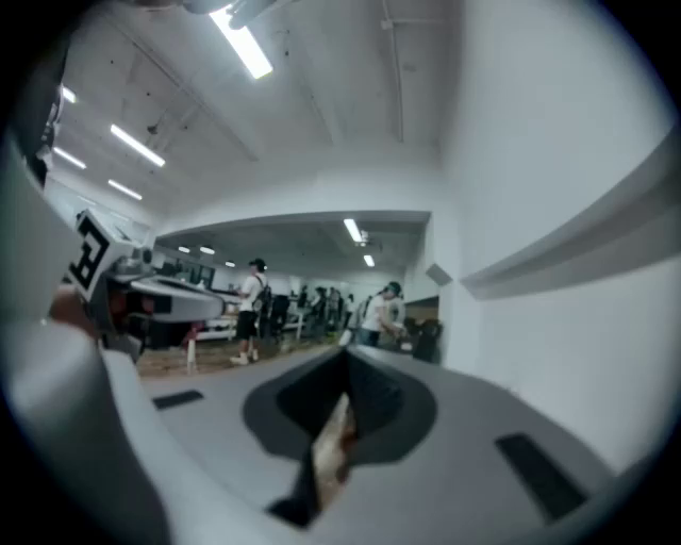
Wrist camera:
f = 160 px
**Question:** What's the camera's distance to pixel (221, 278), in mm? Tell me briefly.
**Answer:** In camera coordinates, pixel (221, 278) has a depth of 5696 mm.

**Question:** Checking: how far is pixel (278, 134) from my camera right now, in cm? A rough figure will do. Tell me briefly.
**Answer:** Seen from the camera, pixel (278, 134) lies at a depth of 196 cm.

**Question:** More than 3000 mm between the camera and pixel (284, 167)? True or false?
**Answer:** false

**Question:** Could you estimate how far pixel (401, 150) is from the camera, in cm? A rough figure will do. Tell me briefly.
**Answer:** The depth of pixel (401, 150) is 158 cm.

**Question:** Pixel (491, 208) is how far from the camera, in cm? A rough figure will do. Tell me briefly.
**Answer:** Pixel (491, 208) has a depth from the camera of 61 cm.

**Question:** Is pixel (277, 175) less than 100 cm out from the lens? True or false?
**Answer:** false

